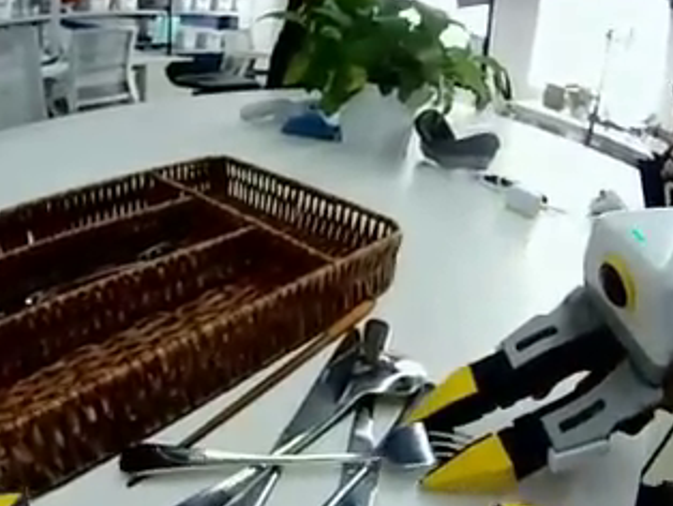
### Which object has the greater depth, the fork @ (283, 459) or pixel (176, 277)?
pixel (176, 277)

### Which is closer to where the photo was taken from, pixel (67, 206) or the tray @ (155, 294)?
the tray @ (155, 294)

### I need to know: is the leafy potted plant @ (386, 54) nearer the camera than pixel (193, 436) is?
no

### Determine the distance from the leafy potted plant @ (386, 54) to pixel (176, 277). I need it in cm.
53.4 centimeters

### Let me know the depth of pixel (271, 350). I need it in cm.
27.9 centimeters

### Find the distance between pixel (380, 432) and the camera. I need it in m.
0.247 meters

